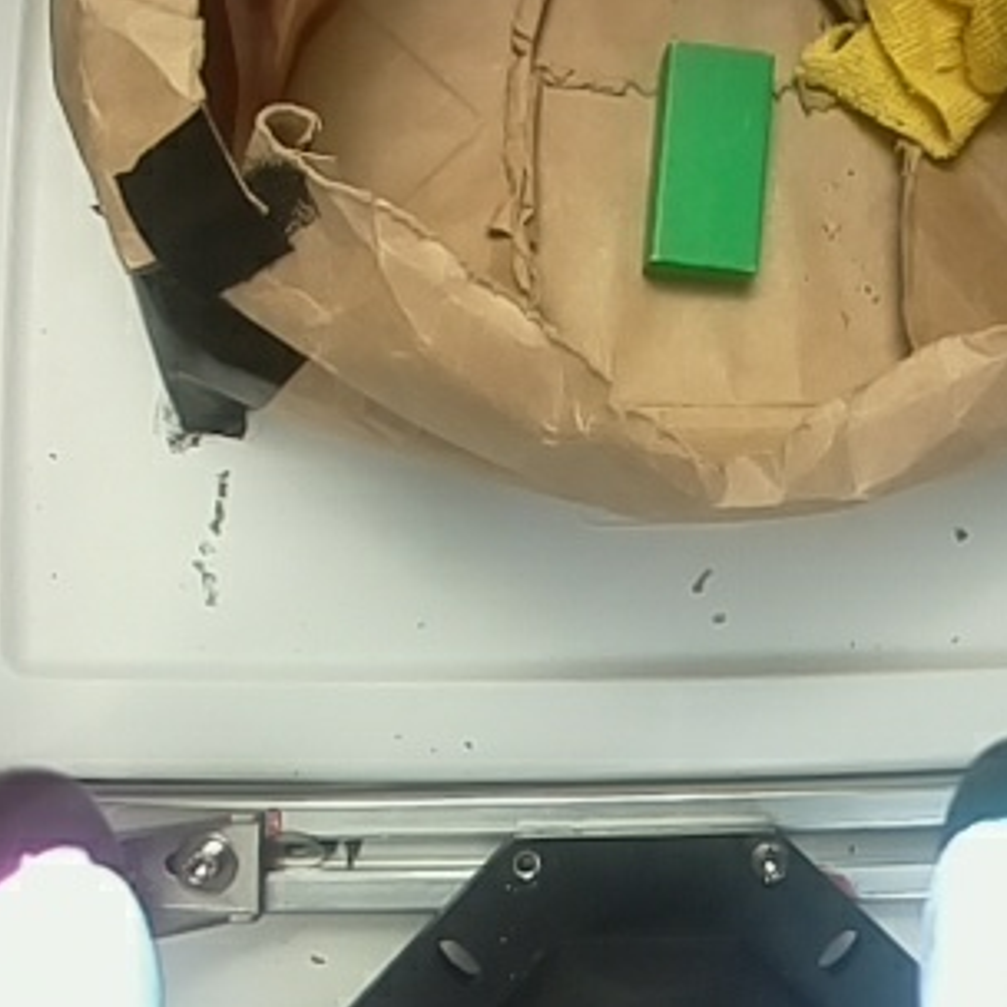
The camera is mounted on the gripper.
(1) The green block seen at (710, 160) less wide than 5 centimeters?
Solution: yes
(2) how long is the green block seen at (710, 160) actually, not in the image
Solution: Roughly 6.2 centimeters.
